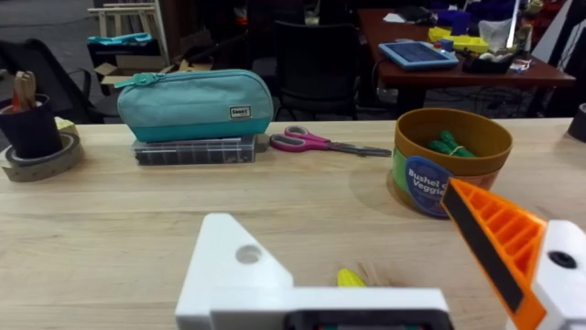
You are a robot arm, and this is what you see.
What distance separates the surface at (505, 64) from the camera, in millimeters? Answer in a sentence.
From the viewpoint of this photo, the surface at (505, 64) is 1209 mm away.
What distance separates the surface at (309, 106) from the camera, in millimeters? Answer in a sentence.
From the viewpoint of this photo, the surface at (309, 106) is 1913 mm away.
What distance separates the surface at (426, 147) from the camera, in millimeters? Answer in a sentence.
From the viewpoint of this photo, the surface at (426, 147) is 493 mm away.
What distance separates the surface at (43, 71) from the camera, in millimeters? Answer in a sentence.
From the viewpoint of this photo, the surface at (43, 71) is 1011 mm away.
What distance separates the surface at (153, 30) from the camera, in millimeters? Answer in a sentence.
From the viewpoint of this photo, the surface at (153, 30) is 3209 mm away.
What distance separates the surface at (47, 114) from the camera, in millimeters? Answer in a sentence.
From the viewpoint of this photo, the surface at (47, 114) is 503 mm away.
